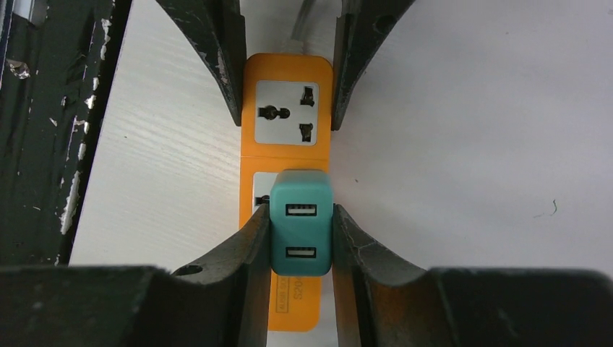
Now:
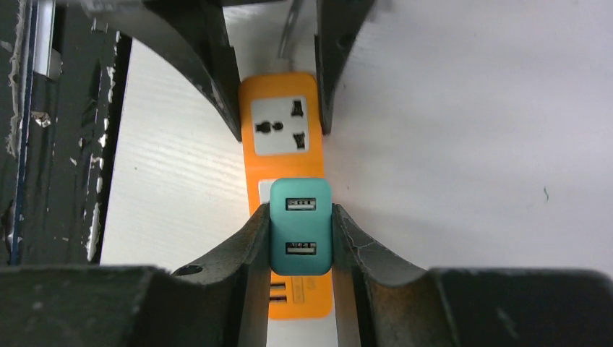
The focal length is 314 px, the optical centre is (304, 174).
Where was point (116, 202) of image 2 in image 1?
[99, 172]
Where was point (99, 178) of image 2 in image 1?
[82, 144]
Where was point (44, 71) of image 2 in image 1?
[26, 14]
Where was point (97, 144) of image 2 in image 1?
[83, 105]
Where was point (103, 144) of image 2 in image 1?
[89, 106]
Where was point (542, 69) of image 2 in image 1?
[568, 78]
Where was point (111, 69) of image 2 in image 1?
[107, 22]
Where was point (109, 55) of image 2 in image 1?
[106, 5]
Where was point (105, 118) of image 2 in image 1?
[95, 76]
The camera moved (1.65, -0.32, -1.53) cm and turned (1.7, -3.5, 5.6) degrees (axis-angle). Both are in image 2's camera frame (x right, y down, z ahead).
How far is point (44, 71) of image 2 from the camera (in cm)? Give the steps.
Match in image 1: (26, 14)
Lens distortion: small
Without the rotation = (26, 14) rotated by (-1.7, 3.5, -5.6) degrees = (49, 58)
Disparity in y = 58 − 71 = -13 px
Pixels from centre = 58 − 174 = -116 px
Depth = (focal length × move down − pixels from centre × move ahead) ÷ disparity = (314 × (-0.32) − (-116) × (-1.53)) ÷ (-13) = (-100.48 − 177.48) ÷ (-13) = -277.96 ÷ (-13) = 21.4 cm
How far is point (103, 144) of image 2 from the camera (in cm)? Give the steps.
Match in image 1: (89, 106)
Lens distortion: small
Without the rotation = (89, 106) rotated by (-1.7, 3.5, -5.6) degrees = (112, 138)
Disparity in x = 112 − 103 = 9 px, too small to triangulate
Depth by eye ≈ 22.8 cm
